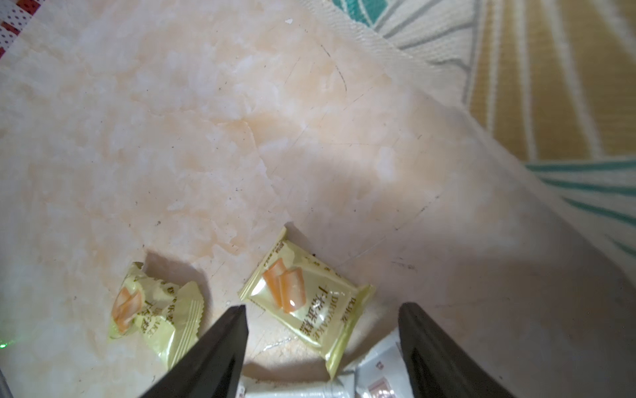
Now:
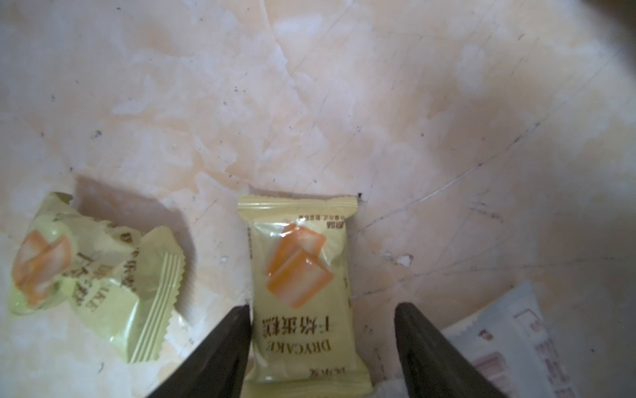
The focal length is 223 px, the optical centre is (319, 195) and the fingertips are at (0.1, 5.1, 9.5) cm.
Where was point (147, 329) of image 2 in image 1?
[180, 349]
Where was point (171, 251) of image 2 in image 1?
[195, 298]
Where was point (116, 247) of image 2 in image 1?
[164, 297]
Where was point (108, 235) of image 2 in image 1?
[161, 289]
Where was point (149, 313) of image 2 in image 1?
[181, 339]
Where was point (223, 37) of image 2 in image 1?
[229, 158]
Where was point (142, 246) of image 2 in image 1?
[179, 295]
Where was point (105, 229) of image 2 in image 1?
[159, 285]
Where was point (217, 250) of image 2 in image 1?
[224, 296]
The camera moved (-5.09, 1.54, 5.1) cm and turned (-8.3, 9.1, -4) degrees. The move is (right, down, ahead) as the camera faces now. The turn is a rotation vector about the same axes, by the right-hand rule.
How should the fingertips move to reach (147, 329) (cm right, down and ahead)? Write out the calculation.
Same point in image 1: (180, 349)
Lens distortion: small, but non-square pixels can throw off triangulation
Depth ≈ 9.2 cm
Right of the camera ≈ -7.1 cm
Down from the camera ≈ 5.2 cm
From the fingertips = (right, down, depth) − fingertips = (-7.1, 5.2, 9.2) − (0.1, 5.1, 9.5) = (-7.2, 0.1, -0.3) cm
Is that point where the fingertips would close? no
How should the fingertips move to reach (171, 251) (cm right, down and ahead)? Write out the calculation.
Same point in image 1: (195, 298)
Lens distortion: small
Corrected for the turn = (195, 298) rotated by (8.3, -9.1, 4) degrees = (146, 259)
Disparity in x = 146 − 171 = -25 px
Pixels from centre = 146 − 319 = -173 px
Depth = (focal length × move right − pixels from centre × move ahead) ÷ disparity = (223 × (-5.09) − (-173) × 5.1) ÷ (-25) = (-1135.07 − (-882.3)) ÷ (-25) = -252.77 ÷ (-25) = 10.1 cm
Right of the camera ≈ -6.8 cm
Down from the camera ≈ 2.4 cm
From the fingertips = (right, down, depth) − fingertips = (-6.8, 2.4, 10.1) − (0.1, 5.1, 9.5) = (-6.9, -2.7, 0.6) cm
Is that point where the fingertips would close? no
